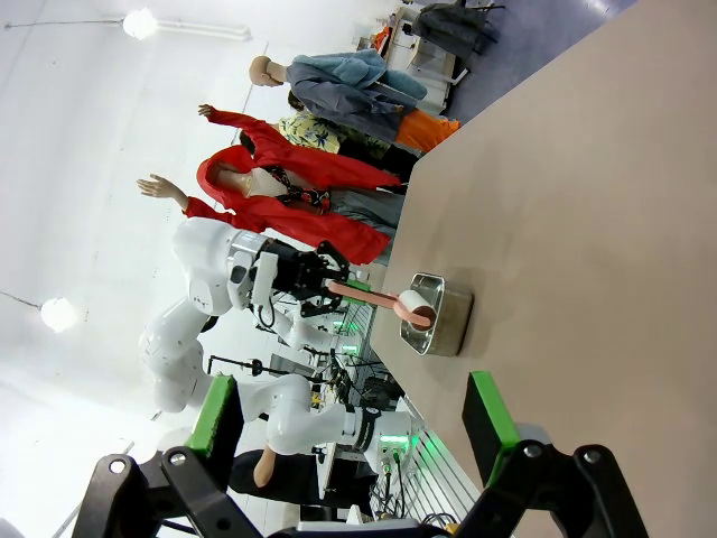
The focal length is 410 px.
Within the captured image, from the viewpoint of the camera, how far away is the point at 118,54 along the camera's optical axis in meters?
3.959

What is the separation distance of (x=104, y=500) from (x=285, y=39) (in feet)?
18.867

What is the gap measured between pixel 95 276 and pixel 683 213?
5223 mm

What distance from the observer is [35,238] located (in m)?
3.803

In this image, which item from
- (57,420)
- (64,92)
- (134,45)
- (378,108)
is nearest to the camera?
(378,108)

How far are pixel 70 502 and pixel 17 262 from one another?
3.170m

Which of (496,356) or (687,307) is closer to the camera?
(687,307)

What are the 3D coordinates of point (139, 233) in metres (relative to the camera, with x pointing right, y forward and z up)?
(-2.628, 4.356, 0.500)

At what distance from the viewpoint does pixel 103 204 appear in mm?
4146

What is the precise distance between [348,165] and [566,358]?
1639 millimetres

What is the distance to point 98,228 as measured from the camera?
13.603 ft

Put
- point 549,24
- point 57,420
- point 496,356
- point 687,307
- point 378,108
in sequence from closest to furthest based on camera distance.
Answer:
point 687,307 → point 496,356 → point 378,108 → point 549,24 → point 57,420

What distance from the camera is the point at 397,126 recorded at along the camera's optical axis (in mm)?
2133

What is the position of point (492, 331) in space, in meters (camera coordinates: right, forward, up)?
(0.183, 0.538, -0.077)

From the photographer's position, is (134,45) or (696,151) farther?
(134,45)

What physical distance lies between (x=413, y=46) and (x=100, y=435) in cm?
549.4

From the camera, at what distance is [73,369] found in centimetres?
408.9

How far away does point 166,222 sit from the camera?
448.3cm

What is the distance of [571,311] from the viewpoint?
0.381 m

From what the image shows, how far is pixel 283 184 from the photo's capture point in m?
1.823

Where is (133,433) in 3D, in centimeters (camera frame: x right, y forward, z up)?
(-239.3, 362.7, -166.8)

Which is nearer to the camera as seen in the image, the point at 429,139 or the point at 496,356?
the point at 496,356

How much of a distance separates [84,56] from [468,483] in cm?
574.3
